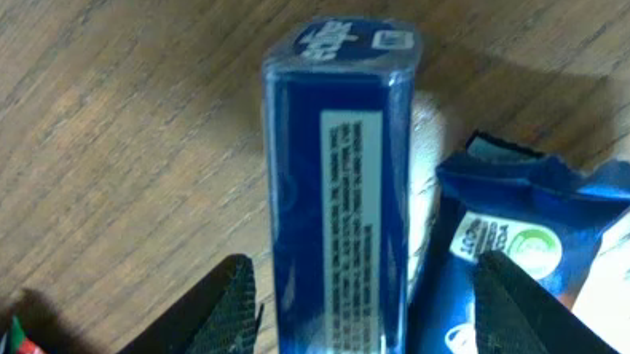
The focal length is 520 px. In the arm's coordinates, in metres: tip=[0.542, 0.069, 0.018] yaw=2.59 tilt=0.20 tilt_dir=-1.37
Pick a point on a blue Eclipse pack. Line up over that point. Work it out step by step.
Blue Eclipse pack: pixel (340, 70)
Where the gripper would land: (358, 292)
Offset right in the image ~ 0.000 m
Offset up in the image ~ 0.046 m
Image right, in the arm's axes = (cos(yaw), sin(yaw)) = (cos(2.59), sin(2.59)) = (-0.852, 0.524)
Image up, in the arm's axes = (-sin(yaw), cos(yaw)) = (-0.524, -0.852)
Move = offset right * image right + offset up * image up = 0.000 * (-0.852, 0.524) + 0.046 * (-0.524, -0.852) = (-0.024, -0.039) m
Target = tip + move = (0.542, 0.069) + (-0.024, -0.039) = (0.518, 0.030) m
Length of the move = sqrt((-0.024)**2 + (-0.039)**2) = 0.046 m
Lined up before moving (within 0.02 m)? 0.046 >= 0.02, so no
